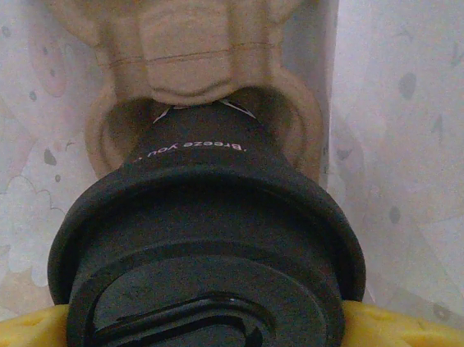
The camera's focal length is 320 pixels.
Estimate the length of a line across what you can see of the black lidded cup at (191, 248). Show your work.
Actual span ≈ 8.2 cm
Edges: (51, 248), (360, 248)
Span in pixels = 360 − 51 = 309 px
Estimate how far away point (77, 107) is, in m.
0.182
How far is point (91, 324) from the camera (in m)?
0.078
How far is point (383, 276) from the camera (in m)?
0.192
